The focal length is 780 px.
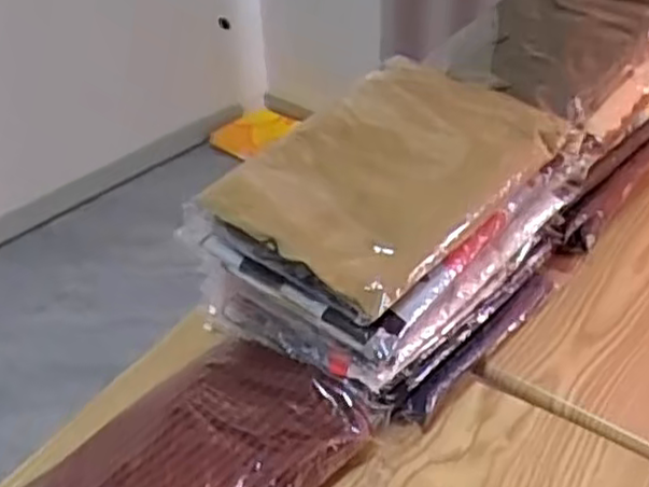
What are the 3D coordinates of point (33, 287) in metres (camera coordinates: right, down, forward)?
(-0.678, 0.102, 1.864)

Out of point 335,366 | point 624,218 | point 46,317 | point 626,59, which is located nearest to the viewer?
point 335,366

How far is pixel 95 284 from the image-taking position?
1.91m

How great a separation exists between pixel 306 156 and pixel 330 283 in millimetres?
149

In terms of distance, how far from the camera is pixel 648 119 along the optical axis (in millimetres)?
870

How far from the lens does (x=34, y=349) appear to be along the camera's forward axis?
1724 millimetres

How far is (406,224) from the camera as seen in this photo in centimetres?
60.9

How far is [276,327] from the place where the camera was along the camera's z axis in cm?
67.2

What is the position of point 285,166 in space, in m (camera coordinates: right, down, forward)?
(-0.033, -0.066, 0.676)

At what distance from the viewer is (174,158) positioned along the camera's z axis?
259.7 centimetres

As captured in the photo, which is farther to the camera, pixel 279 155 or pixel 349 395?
pixel 279 155

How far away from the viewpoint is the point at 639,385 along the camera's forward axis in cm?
69.2

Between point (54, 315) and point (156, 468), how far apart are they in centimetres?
131.1

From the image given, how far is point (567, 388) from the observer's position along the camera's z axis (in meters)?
0.68

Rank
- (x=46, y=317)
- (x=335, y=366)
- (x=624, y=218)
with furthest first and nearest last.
(x=46, y=317)
(x=624, y=218)
(x=335, y=366)

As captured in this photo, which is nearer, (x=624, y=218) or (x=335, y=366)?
(x=335, y=366)

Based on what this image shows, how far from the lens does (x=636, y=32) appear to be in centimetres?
81.1

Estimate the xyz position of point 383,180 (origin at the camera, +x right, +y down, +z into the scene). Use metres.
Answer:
(0.050, -0.053, 0.654)

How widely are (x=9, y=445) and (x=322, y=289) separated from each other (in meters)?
1.21

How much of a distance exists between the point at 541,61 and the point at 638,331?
0.29m

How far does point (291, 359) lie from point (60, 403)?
1.11m

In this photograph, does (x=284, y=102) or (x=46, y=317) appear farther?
(x=284, y=102)

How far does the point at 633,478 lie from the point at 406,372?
20.2cm
